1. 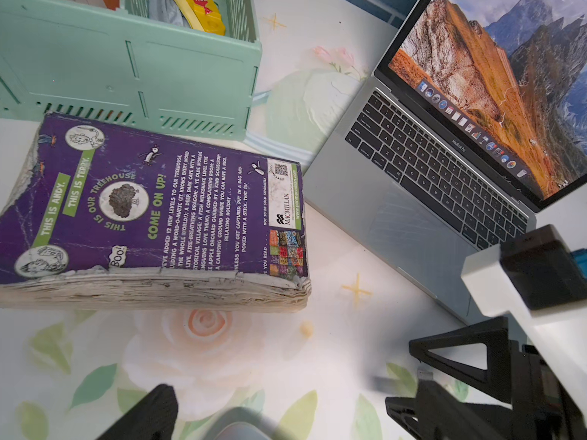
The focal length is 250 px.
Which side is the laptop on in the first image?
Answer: right
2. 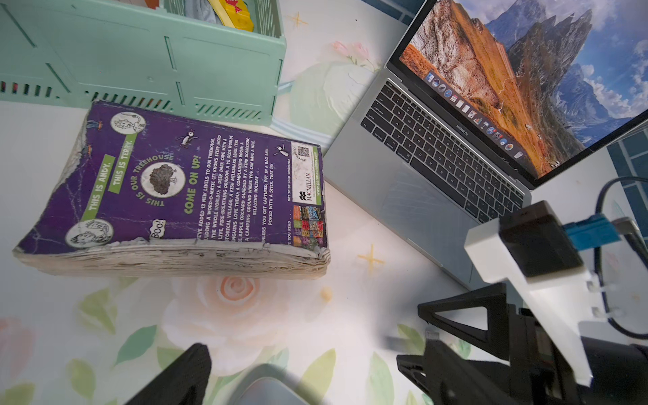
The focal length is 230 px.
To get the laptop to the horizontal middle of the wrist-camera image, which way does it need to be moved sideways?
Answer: left
